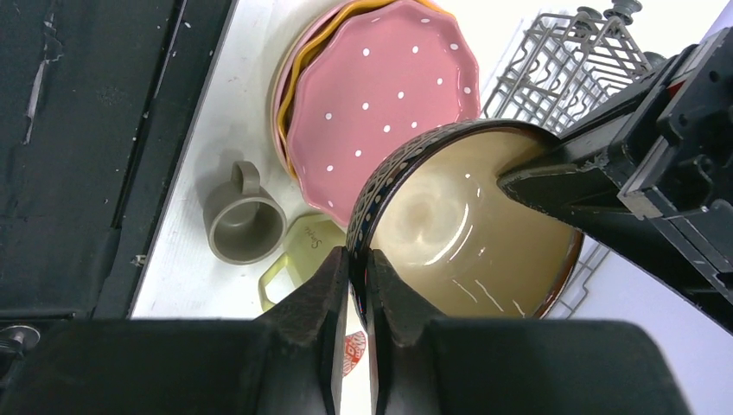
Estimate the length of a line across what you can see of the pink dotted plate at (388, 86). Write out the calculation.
Real size ≈ 18.0 cm
Edge pixels: (294, 165), (459, 30)
Size in pixels = sqrt((459 - 294)^2 + (165 - 30)^2) = 213 px
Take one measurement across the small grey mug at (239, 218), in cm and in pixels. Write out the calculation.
Real size ≈ 7.4 cm
Edge pixels: (219, 186), (263, 257)
Size in pixels = sqrt((263 - 219)^2 + (257 - 186)^2) = 84 px
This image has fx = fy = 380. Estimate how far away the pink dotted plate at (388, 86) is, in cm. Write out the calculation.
Depth = focal length * real size / size in pixels = 380 * 18.0 / 213 = 32.1 cm
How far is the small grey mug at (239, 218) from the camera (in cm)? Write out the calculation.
Depth = focal length * real size / size in pixels = 380 * 7.4 / 84 = 33.5 cm
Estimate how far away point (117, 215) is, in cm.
31.1
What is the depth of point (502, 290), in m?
0.19
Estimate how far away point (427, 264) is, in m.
0.20
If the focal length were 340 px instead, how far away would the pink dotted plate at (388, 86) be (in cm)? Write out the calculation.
Depth = focal length * real size / size in pixels = 340 * 18.0 / 213 = 28.7 cm
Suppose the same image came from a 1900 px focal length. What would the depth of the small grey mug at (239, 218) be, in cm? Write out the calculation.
Depth = focal length * real size / size in pixels = 1900 * 7.4 / 84 = 167.4 cm
